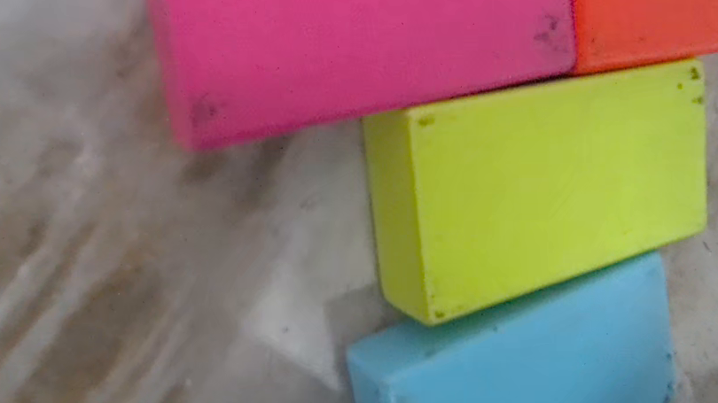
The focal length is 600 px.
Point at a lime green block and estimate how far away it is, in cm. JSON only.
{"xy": [524, 185], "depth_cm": 9.0}
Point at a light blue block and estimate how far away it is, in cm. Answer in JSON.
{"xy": [495, 396], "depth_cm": 9.2}
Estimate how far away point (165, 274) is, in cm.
8.4
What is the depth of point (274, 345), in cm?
9.2
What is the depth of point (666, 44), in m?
0.100
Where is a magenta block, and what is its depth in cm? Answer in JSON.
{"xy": [341, 1], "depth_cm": 7.5}
